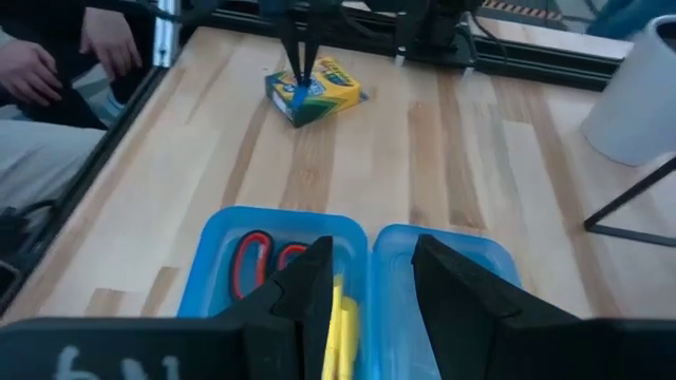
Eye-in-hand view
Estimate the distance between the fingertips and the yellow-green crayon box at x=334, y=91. Straight-line range from the fingertips to the yellow-green crayon box at x=334, y=91: 34.4 centimetres.
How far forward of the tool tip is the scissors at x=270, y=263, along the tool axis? The approach depth from the fingertips to the scissors at x=270, y=263 is about 16.8 centimetres.
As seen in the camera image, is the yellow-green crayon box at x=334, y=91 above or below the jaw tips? In the camera image, the yellow-green crayon box at x=334, y=91 is above the jaw tips.
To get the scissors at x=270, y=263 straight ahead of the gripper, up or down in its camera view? In image space, the end effector points at the scissors at x=270, y=263 after moving down.
